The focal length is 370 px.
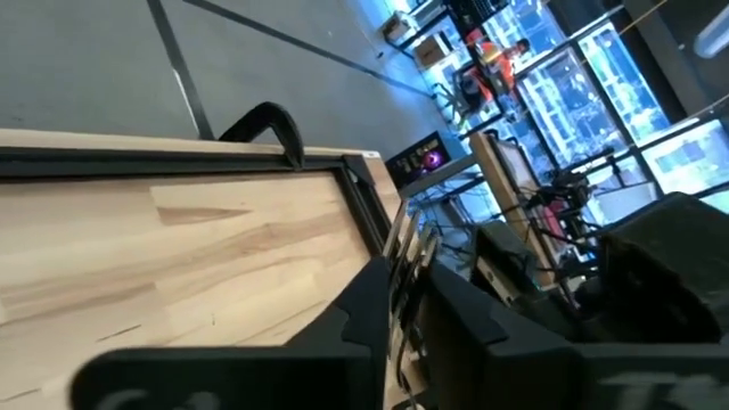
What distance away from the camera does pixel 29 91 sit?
108.8cm

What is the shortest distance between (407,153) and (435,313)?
2.74m

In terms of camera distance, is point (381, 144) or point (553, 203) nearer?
point (553, 203)

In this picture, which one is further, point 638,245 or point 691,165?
point 691,165

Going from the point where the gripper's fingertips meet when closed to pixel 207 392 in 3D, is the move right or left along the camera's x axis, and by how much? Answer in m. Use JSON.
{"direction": "left", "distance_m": 0.026}

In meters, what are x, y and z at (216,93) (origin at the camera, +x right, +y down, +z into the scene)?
(-0.706, -0.538, 1.717)

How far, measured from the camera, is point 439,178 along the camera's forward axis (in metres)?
1.95

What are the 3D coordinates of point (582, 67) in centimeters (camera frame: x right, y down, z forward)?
(224.2, -147.5, 381.6)

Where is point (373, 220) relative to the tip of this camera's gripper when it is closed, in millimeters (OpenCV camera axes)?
(-2, 0, 497)

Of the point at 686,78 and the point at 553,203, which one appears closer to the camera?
the point at 553,203

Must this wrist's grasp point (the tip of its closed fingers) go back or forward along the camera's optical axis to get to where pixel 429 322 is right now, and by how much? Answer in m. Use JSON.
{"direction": "back", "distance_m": 0.019}

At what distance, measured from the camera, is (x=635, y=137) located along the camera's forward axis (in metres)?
3.69

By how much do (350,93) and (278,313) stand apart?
2.70 m

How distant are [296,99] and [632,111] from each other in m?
3.43

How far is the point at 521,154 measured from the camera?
8.172ft

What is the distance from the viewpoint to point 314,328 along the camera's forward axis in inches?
2.54

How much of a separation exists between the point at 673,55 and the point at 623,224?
4585 mm

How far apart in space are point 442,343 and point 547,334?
0.03 metres

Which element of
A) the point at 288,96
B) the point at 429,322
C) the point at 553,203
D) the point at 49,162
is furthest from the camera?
the point at 288,96

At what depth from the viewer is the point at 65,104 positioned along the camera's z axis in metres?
1.15

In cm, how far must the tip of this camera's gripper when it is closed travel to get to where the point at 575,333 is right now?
10.2

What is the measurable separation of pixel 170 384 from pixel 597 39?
472.2cm

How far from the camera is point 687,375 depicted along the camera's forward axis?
0.117 ft

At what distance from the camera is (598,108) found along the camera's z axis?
3.79 m

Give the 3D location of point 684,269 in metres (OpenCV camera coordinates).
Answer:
(0.105, 0.020, 0.121)

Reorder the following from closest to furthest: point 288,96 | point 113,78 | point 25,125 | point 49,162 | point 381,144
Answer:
point 49,162 < point 25,125 < point 113,78 < point 288,96 < point 381,144

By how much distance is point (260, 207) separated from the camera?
1.449 feet
